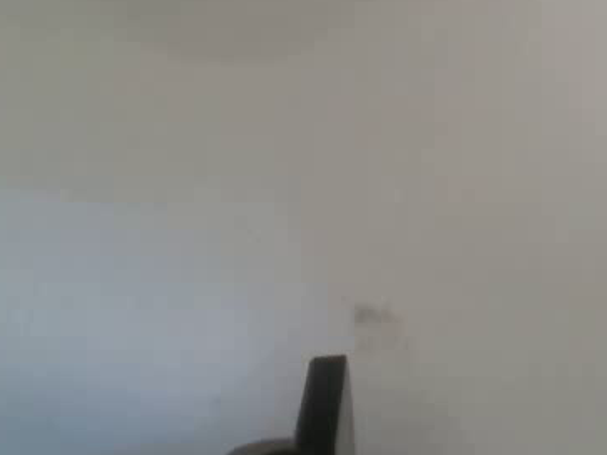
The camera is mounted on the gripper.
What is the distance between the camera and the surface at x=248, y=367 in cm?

37.2

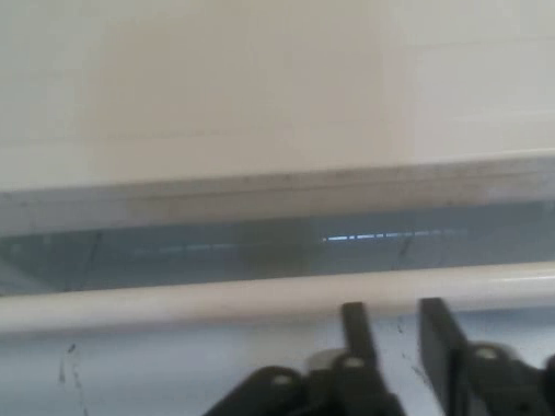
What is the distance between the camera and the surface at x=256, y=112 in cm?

28.5

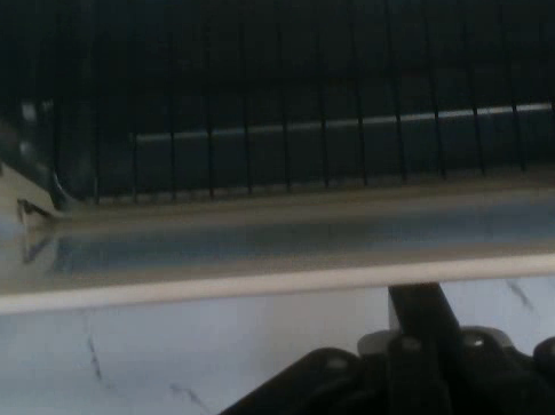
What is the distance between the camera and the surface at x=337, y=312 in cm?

44.0

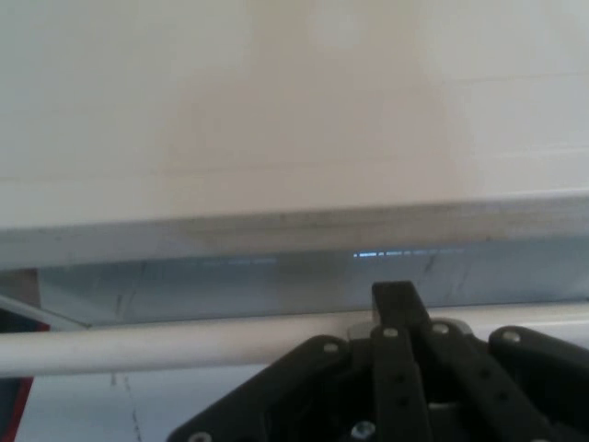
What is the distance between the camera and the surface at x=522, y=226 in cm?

24.6

